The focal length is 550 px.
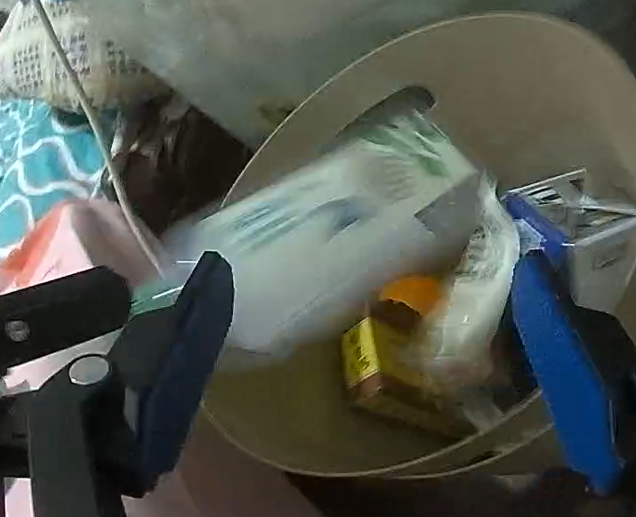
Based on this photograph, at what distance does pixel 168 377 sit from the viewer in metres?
0.087

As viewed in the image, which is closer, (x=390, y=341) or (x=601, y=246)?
(x=601, y=246)

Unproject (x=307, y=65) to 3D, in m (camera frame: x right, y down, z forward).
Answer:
(-0.008, -0.123, 0.338)

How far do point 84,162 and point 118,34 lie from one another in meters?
0.283

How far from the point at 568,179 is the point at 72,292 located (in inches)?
7.67

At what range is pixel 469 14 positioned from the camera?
24.9 cm

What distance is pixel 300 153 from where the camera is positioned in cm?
30.1

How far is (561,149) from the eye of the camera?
252 mm

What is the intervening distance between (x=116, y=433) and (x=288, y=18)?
0.904 ft

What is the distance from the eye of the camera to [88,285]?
14.5 centimetres

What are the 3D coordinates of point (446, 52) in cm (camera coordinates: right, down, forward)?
(6.4, -10.1, 25.5)

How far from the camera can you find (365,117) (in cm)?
29.9

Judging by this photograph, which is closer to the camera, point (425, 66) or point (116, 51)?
point (425, 66)

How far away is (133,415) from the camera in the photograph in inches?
3.09

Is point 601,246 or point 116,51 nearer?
point 601,246

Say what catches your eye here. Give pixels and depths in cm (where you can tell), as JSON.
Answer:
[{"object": "bin", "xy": [593, 60], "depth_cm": 18.0}, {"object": "blurred white carton", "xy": [326, 238]}]

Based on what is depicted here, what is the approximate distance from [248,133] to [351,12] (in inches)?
9.90

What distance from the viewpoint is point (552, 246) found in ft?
0.626
